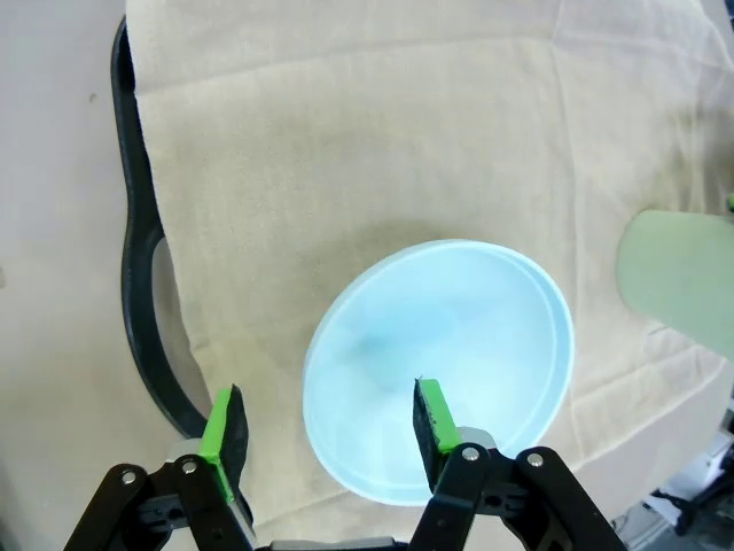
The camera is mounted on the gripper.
Input: what depth is the spot at <177, 222> at
Output: Roughly 15.0 cm.
Input: how far away is the dark handle at <137, 287> from the camera in this shot
Output: Roughly 14.1 cm.
Input: Less than 40 cm between the lens and the spot at <262, 224>?
Output: Yes.
Input: How far is it from the spot at <635, 524> over to the dark handle at <137, 287>?
Output: Roughly 300.0 cm.
Input: If I'm looking through this camera, how far away is the spot at <633, 16>?
Output: Roughly 18.1 cm.
Input: Camera-to-spot at <690, 418> range?
Output: Roughly 31.6 cm.
Input: Do you think the spot at <635, 524> or the spot at <72, 369> is closer to the camera?
Output: The spot at <72, 369>.
Input: how far the spot at <262, 224> from the spot at <545, 33>
Output: Roughly 17.5 cm.
